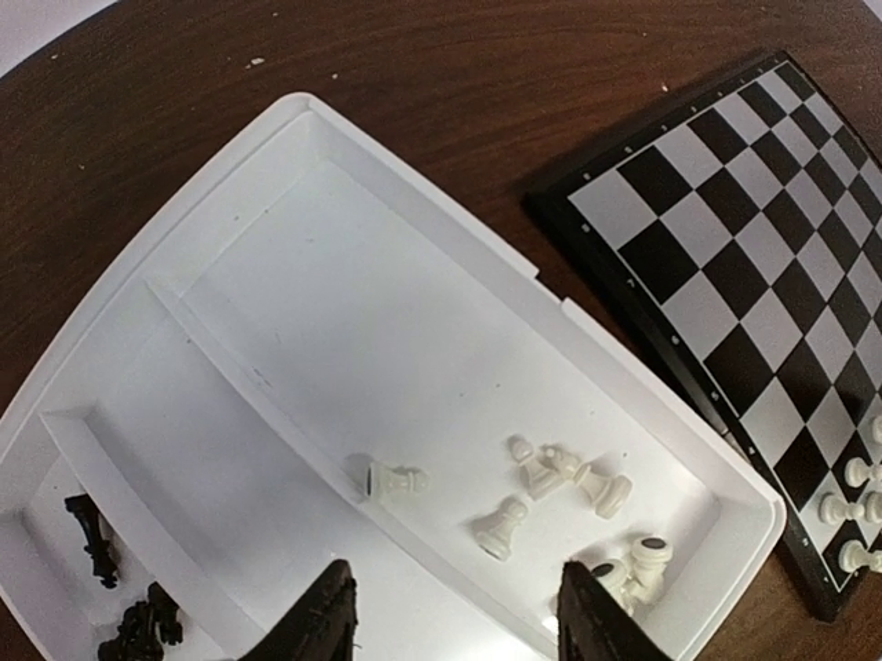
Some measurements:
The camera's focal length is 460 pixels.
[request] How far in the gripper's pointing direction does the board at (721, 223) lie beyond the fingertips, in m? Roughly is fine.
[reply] 0.15 m
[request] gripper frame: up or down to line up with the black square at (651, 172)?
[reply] up
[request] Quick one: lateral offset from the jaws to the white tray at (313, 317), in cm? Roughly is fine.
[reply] left by 6 cm
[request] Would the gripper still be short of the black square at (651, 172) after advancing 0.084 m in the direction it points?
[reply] yep
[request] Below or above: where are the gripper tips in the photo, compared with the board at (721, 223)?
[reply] below
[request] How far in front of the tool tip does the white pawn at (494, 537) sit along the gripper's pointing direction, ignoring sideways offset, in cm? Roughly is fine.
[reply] 6 cm
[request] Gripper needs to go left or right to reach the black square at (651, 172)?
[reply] right
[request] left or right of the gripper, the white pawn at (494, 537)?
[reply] right
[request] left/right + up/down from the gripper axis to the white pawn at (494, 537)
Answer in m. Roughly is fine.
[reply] right by 0.01 m / down by 0.05 m
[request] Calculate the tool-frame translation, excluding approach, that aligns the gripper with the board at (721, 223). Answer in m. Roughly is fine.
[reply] right by 0.13 m / up by 0.06 m
